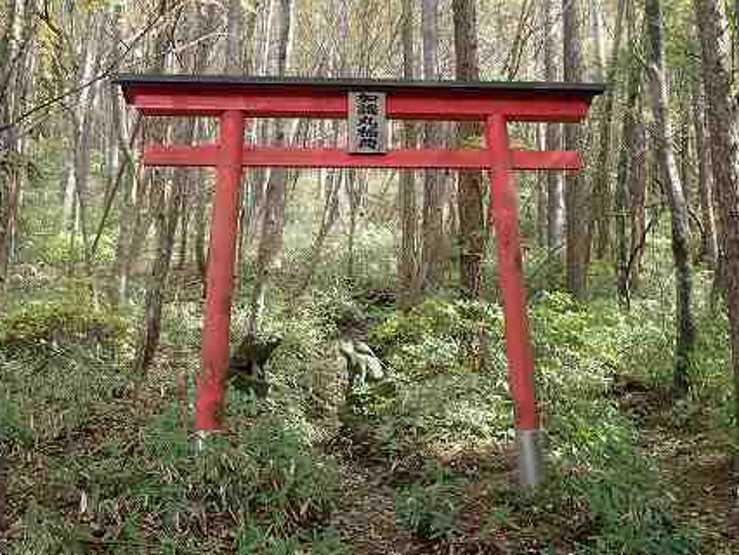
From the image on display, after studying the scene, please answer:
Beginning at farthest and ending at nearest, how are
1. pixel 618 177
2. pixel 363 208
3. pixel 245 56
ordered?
1. pixel 363 208
2. pixel 618 177
3. pixel 245 56

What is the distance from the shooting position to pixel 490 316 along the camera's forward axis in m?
7.08

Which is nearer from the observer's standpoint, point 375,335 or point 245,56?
point 375,335

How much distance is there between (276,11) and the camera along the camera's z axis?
15715 mm

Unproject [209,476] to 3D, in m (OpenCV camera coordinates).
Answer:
(-0.99, 1.22, 4.38)

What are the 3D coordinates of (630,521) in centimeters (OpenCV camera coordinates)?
(155, 144, 425)

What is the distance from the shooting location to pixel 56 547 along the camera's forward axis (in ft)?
11.5

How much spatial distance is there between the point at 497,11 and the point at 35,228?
13078 mm

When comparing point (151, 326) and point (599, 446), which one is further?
point (151, 326)

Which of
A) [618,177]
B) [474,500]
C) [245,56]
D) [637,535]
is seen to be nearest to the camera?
[637,535]

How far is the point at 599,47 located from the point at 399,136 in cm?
566

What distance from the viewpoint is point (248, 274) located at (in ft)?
43.5

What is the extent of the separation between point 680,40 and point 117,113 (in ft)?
33.4

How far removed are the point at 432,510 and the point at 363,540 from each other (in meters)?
0.50

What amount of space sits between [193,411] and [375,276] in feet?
28.3

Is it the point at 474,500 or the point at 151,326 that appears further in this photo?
the point at 151,326

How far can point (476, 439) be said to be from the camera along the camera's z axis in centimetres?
590

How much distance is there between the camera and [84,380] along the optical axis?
588 centimetres

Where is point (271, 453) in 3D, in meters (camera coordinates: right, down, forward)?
(-0.67, 1.20, 4.84)

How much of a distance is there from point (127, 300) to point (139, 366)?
146 inches

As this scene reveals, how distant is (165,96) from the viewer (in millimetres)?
4943

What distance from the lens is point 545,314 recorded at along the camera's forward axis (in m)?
8.01

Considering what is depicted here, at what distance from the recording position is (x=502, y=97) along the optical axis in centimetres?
512
